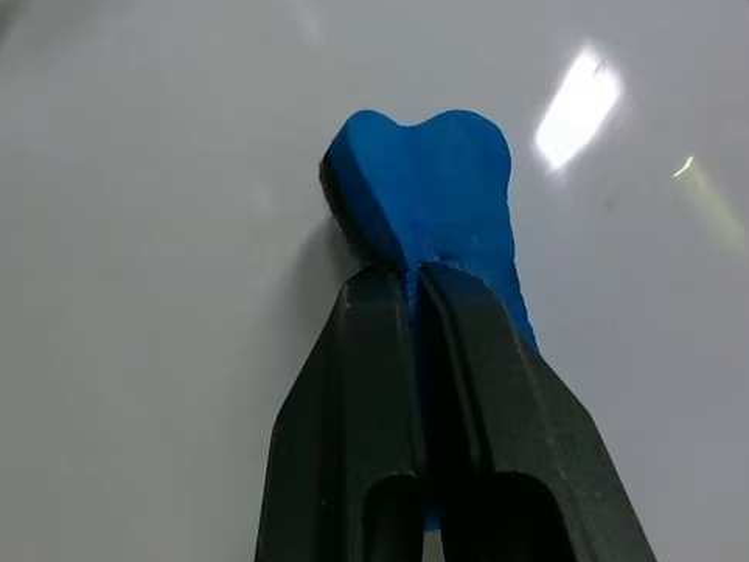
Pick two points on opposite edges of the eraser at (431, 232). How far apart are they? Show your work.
True size: about 2.9 cm
Edges: (356, 243), (510, 221)
Size in pixels = sqrt((510 - 356)^2 + (243 - 221)^2) = 156 px
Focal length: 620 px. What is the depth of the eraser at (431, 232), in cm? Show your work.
Distance from the camera = focal length * true size / size in pixels = 620 * 2.9 / 156 = 11.5 cm
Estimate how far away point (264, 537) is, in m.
0.06
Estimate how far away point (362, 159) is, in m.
0.11
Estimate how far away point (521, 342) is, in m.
0.07
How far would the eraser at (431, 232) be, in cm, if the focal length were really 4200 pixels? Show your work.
Distance from the camera = focal length * true size / size in pixels = 4200 * 2.9 / 156 = 78.1 cm
